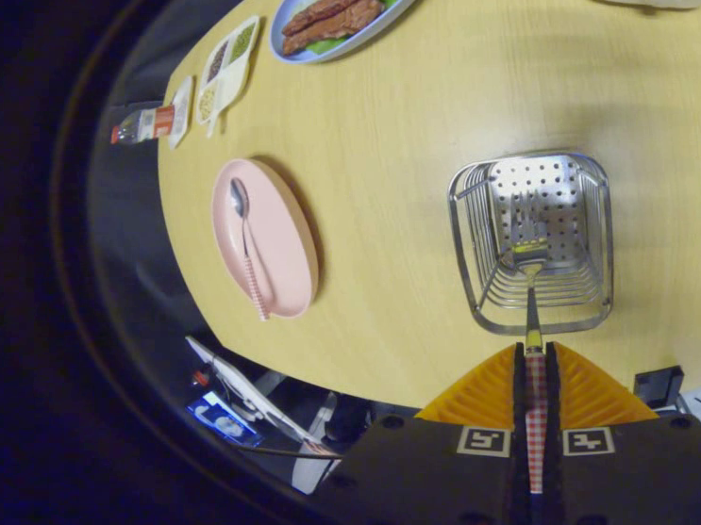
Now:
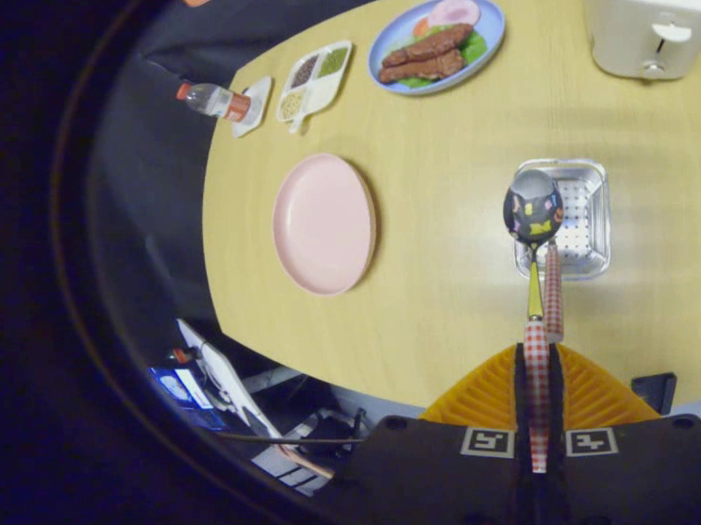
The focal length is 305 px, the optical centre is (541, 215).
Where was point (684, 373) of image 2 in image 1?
[691, 366]
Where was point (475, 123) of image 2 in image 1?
[405, 80]
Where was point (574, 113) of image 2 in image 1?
[544, 52]
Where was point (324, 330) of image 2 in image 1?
[305, 345]
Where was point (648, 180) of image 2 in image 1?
[656, 145]
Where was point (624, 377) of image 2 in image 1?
[626, 373]
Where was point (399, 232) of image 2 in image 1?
[342, 237]
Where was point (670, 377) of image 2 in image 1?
[677, 371]
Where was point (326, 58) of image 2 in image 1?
[236, 41]
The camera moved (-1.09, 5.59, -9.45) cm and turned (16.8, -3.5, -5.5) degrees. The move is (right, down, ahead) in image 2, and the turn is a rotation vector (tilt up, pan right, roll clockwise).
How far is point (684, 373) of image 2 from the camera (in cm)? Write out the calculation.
Match in image 1: (691, 366)
Lens distortion: too large to triangulate
Depth by eye ≈ 28.6 cm
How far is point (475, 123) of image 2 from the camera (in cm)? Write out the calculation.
Match in image 1: (405, 80)
Lens distortion: too large to triangulate
Depth by eye ≈ 34.5 cm
